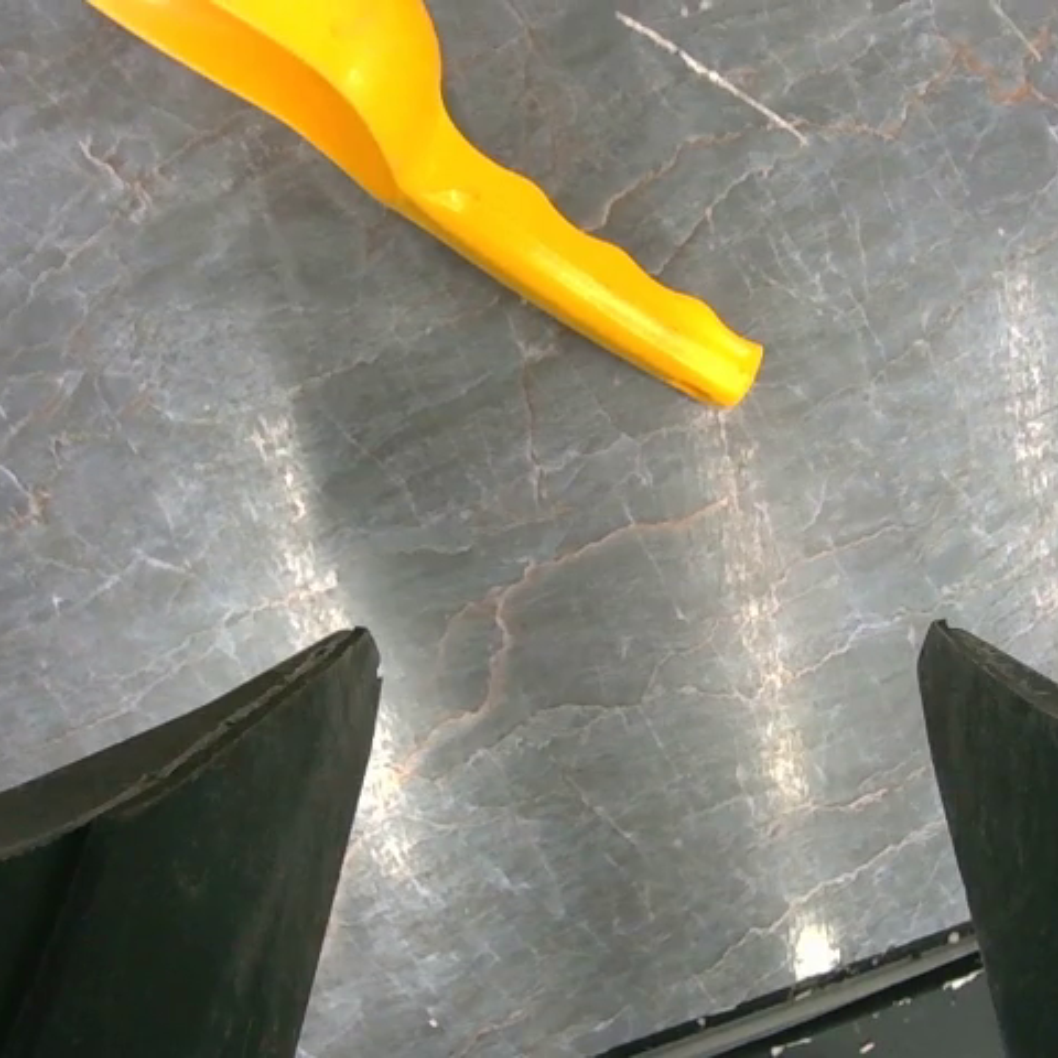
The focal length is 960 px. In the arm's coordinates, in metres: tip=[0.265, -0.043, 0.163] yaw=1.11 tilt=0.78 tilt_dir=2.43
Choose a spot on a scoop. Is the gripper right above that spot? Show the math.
Scoop: at (331, 65)
Going straight down, the gripper lands at: (534, 531)
Error right in the image ≈ -0.051 m
Error up in the image ≈ 0.114 m
Image right, in the arm's axes = (cos(yaw), sin(yaw)) = (cos(1.11), sin(1.11)) = (0.445, 0.896)
Image up, in the arm's axes = (-sin(yaw), cos(yaw)) = (-0.896, 0.445)
Move = error right × image right + error up × image up = -0.051 × (0.445, 0.896) + 0.114 × (-0.896, 0.445) = (-0.125, 0.005) m
Target = tip + move = (0.265, -0.043) + (-0.125, 0.005) = (0.140, -0.038) m
Distance to move = √((-0.125)² + 0.005²) = 0.125 m
Lined up (within 0.02 m)? 0.125 ≥ 0.02, so no
